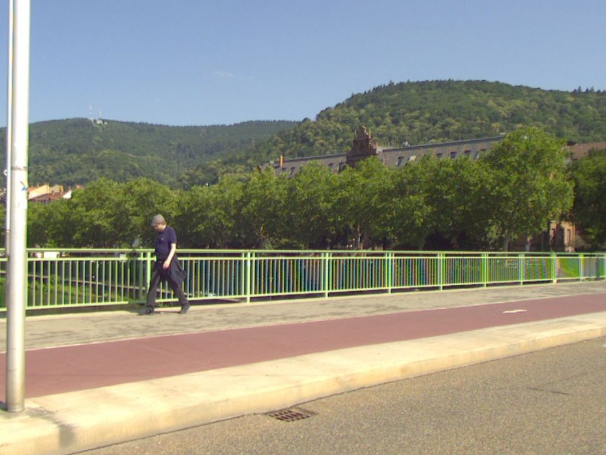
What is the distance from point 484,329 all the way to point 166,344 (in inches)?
214

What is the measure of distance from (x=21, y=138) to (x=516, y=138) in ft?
259

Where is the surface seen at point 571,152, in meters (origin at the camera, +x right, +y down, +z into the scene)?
(30.19, -8.17, 80.11)

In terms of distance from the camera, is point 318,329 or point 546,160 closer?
point 318,329

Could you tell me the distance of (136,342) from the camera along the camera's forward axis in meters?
7.76

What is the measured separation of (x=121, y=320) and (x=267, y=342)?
2.60m

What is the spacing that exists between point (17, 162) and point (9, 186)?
0.19 metres

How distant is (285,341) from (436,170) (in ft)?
240

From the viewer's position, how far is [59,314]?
9.82 meters

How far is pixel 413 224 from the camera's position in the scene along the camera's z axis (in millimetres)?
80411

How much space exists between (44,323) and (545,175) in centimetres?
7233

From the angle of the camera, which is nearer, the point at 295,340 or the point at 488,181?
the point at 295,340

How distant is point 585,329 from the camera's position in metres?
11.6

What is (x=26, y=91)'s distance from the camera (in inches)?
189

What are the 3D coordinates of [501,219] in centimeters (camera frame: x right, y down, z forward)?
(2332, -82, 8214)

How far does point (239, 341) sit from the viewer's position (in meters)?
8.10

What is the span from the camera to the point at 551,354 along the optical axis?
970 centimetres

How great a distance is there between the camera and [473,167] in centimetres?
8011

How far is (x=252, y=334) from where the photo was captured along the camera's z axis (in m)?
8.85

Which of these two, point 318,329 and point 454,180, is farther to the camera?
point 454,180

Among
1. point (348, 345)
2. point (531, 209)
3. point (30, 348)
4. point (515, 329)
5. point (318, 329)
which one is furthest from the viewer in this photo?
point (531, 209)

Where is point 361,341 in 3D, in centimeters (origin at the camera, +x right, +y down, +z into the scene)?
(75, 145, 878)

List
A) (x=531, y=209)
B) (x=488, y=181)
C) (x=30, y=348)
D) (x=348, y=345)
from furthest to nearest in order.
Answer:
(x=531, y=209)
(x=488, y=181)
(x=348, y=345)
(x=30, y=348)
